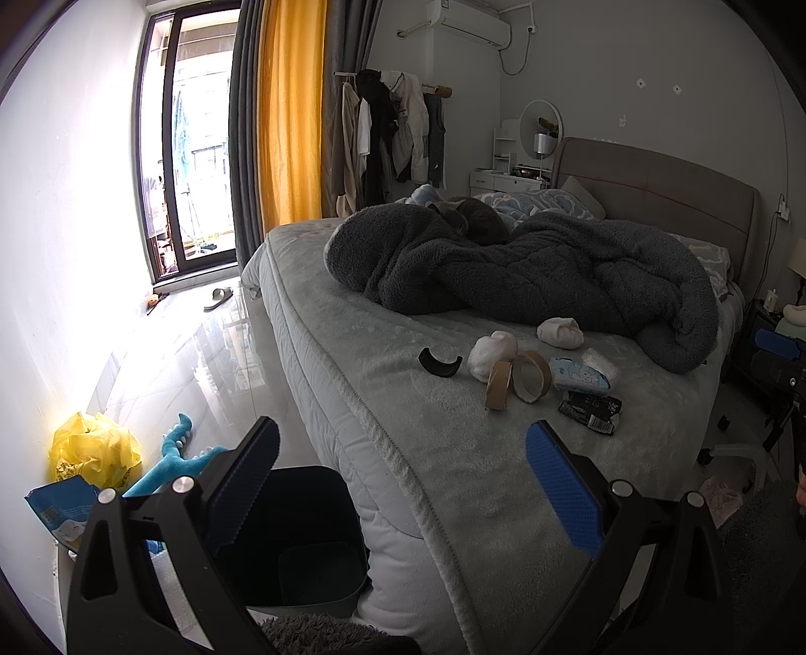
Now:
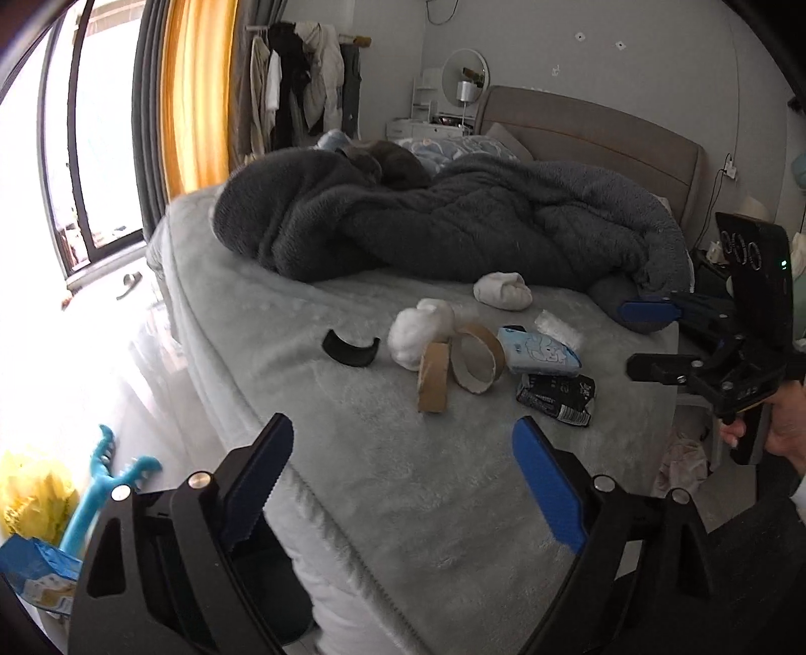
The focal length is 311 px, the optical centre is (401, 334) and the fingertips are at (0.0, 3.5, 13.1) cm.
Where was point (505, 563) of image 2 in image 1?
[533, 520]
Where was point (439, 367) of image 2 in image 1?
[502, 376]
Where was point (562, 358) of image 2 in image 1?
[595, 381]
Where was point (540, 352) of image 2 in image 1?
[578, 375]
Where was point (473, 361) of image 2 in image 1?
[529, 381]
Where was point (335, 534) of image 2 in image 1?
[414, 483]
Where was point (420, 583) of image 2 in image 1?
[469, 524]
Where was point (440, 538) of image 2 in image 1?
[489, 493]
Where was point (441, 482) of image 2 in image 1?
[495, 455]
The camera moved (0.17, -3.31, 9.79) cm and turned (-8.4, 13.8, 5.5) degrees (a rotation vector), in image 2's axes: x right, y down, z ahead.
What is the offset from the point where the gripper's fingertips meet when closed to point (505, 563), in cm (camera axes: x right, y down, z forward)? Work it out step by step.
Same point in image 1: (533, 520)
Lens distortion: too large to triangulate
Depth ≈ 14.5 cm
Right of the camera ≈ 6.4 cm
Down from the camera ≈ 14.2 cm
From the fingertips = (right, down, depth) - fingertips = (6.4, 14.2, 14.5) - (0.0, 3.5, 13.1) = (6.4, 10.7, 1.4) cm
Between the fingers? no
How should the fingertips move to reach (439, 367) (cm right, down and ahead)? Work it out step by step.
Same point in image 1: (502, 376)
Lens distortion: small
With the camera's turn undone = (502, 376) rotated by (8.4, -13.8, -5.5) degrees = (425, 323)
Shift in y = 323 - 367 = -44 px
Pixels from centre = 323 - 334 = -11 px
Depth = (focal length × move down - pixels from centre × move ahead) / shift = (311 × (-3.31) - (-11) × 9.79) / (-44) = (-1029.41 - (-107.69)) / (-44) = -921.72 / (-44) = 20.9 cm
Right of the camera = (x - centre x) × depth / focal length = (439 - 401) × 20.9 / 311 = 2.6 cm
Down from the camera = (y - centre y) × depth / focal length = (367 - 334) × 20.9 / 311 = 2.2 cm
From the fingertips = (right, down, depth) - fingertips = (2.6, 2.2, 20.9) - (0.0, 3.5, 13.1) = (2.6, -1.3, 7.8) cm
Between the fingers? no
